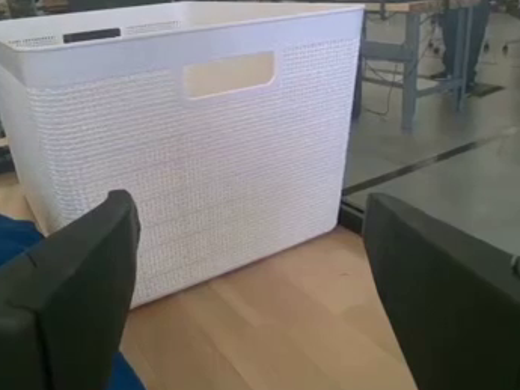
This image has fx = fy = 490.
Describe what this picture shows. A white plastic basket with a handle opening sits on a light wooden surface between two dark gripper fingers, with a workbench and a grey floor in the background.
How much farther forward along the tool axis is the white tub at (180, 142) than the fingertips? 0.235 metres
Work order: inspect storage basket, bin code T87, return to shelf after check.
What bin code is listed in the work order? T87
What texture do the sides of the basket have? A fine woven-look texture
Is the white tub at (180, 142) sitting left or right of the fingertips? left
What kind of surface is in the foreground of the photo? It is a light brown, wood-look surface.
